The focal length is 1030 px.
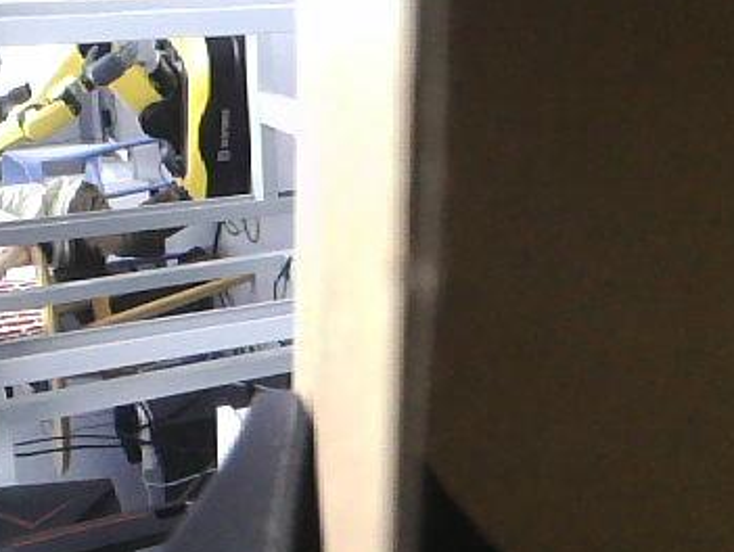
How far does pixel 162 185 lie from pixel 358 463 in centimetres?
356.3

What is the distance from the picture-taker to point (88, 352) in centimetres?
175.6

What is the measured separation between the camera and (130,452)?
7.720 feet

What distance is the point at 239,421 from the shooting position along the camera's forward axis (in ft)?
5.900

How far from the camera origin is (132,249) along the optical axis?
3.411 metres

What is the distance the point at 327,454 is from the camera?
3.99 inches

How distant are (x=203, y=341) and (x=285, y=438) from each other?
1.773m

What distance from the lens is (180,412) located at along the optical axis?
2.187 m

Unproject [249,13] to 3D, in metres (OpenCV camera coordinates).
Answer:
(-0.206, -0.464, 1.789)

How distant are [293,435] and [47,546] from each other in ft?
4.678

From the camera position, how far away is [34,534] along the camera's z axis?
151.7 centimetres

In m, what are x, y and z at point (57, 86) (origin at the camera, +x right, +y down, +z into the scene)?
(-1.039, -0.636, 3.394)

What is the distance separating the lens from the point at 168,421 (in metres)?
2.200

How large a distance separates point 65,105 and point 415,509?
11.573 ft

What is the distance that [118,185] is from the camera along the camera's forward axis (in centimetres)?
359.7

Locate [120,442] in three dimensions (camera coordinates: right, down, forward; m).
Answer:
(-0.572, 0.384, 2.412)

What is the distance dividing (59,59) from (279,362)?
1881 millimetres
